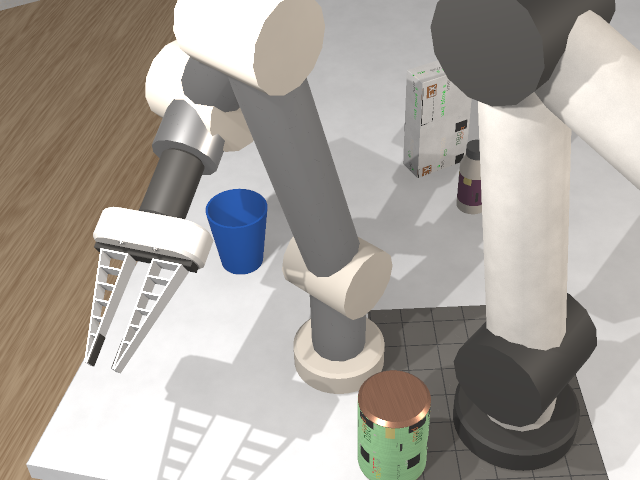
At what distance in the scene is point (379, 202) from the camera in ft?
4.423

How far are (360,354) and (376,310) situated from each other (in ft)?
0.369

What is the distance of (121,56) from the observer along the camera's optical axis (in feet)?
10.914

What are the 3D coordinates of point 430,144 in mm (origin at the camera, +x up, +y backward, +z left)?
(138, -1358, -160)

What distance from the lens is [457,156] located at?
1.402 metres

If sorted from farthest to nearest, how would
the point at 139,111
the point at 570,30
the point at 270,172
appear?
the point at 139,111
the point at 270,172
the point at 570,30

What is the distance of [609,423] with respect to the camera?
1.046 meters

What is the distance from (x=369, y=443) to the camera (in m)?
0.953

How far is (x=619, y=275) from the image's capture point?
4.011ft

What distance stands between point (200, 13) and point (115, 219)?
0.204m

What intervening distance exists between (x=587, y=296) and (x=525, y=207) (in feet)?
1.384

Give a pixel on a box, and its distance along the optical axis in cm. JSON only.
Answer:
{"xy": [434, 120], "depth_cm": 133.2}

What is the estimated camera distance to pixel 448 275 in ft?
4.039

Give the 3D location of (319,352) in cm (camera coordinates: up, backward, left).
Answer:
(-13.0, -108.3, 0.1)

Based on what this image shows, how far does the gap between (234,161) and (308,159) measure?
1.997ft

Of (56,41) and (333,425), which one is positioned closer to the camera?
(333,425)

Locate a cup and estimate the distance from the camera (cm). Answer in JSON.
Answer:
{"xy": [241, 240], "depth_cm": 119.2}

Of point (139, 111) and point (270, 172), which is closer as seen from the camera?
point (270, 172)

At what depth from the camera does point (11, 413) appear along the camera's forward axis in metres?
2.143
